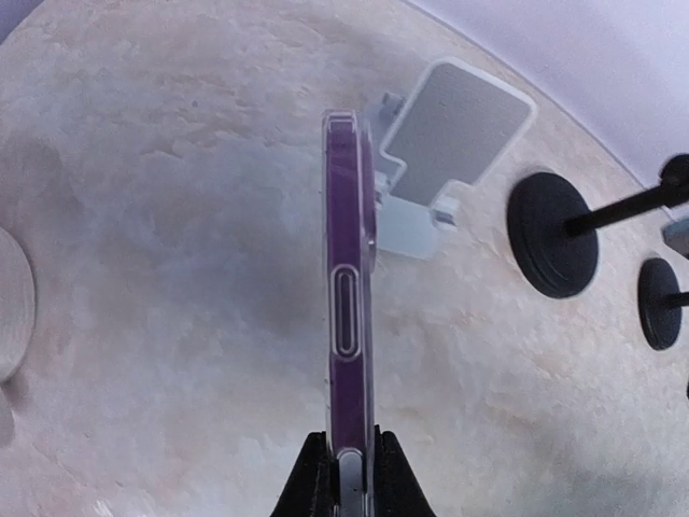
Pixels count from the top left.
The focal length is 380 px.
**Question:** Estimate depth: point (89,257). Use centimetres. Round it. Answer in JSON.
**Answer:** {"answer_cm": 19}

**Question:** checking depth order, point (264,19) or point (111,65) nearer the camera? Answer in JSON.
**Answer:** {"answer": "point (111,65)"}

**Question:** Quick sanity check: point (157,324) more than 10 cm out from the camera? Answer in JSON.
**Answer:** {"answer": true}

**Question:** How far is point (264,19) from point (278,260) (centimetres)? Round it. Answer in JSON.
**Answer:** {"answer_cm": 20}

